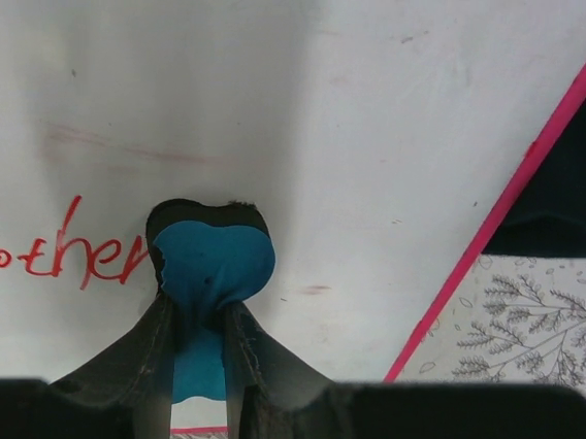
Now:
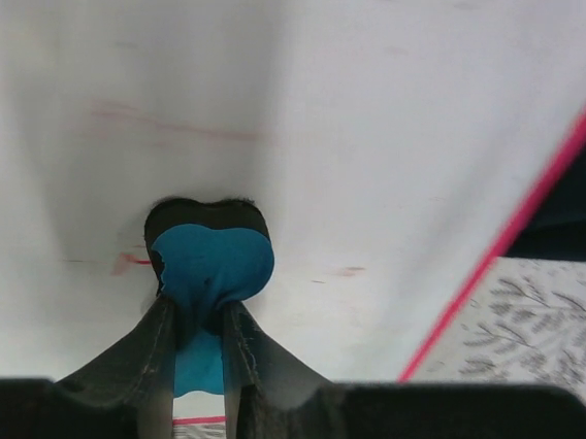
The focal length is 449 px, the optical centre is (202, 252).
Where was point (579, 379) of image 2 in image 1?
[579, 381]
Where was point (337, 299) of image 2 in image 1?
[301, 301]
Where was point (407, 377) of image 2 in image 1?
[387, 379]
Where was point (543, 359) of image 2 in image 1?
[540, 360]
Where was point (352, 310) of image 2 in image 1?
[318, 312]
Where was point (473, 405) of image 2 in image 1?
on the gripper
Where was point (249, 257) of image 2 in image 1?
moved
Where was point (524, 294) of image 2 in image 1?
[520, 293]
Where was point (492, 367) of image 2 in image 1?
[487, 368]
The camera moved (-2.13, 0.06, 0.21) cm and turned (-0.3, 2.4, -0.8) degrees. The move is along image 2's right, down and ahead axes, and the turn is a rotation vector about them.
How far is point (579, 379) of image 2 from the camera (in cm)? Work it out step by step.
In image 1: (579, 381)
Lens distortion: too large to triangulate
Depth ≈ 30.6 cm
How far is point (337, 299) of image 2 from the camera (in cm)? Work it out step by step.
In image 1: (301, 301)
Lens distortion: small
Without the rotation = (301, 301) rotated by (0.3, -2.4, 0.8) degrees = (281, 299)
Disparity in x = 281 - 337 = -56 px
Pixels from centre = 281 - 202 = 79 px
Depth = (focal length * move right - pixels from centre * move ahead) / disparity = (449 * (-2.13) - 79 * 0.21) / (-56) = (-956.37 - 16.59) / (-56) = -972.96 / (-56) = 17.4 cm
